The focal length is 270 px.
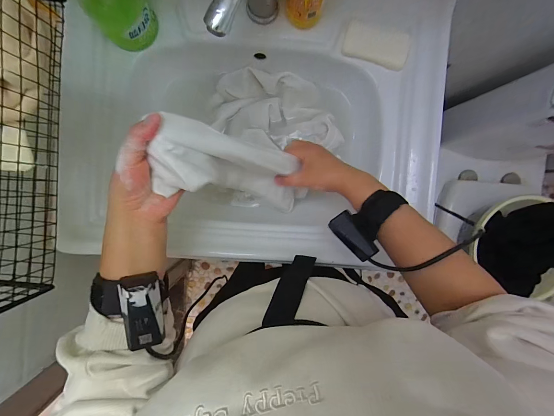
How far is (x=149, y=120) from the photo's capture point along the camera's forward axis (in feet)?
0.83

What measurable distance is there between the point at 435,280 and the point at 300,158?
0.24 meters

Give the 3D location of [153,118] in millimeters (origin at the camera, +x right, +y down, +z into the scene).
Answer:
(-118, -85, 255)

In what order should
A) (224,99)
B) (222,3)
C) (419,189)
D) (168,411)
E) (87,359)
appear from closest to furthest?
(168,411)
(87,359)
(222,3)
(419,189)
(224,99)

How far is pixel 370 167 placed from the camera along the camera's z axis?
497mm

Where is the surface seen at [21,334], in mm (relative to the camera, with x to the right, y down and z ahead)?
(-372, 184, 391)

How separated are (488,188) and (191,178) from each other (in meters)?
1.02

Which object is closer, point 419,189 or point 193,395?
point 193,395

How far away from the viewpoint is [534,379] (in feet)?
0.60

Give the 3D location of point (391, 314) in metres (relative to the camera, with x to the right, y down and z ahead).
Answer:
(0.145, 0.134, 0.340)

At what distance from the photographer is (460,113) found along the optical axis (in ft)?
2.69

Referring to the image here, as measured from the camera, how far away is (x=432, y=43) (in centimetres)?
44.1

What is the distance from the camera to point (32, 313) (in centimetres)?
40.5

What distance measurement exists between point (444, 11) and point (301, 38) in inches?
9.08

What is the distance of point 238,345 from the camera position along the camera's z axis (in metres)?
0.22

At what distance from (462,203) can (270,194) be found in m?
0.68

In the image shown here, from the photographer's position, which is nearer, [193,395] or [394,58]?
[193,395]

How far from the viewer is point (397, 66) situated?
1.503ft

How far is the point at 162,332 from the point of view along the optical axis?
262mm

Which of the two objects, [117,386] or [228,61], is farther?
[228,61]

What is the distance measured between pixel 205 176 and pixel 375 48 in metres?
0.38

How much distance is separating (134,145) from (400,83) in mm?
433

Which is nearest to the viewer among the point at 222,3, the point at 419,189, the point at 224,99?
the point at 222,3
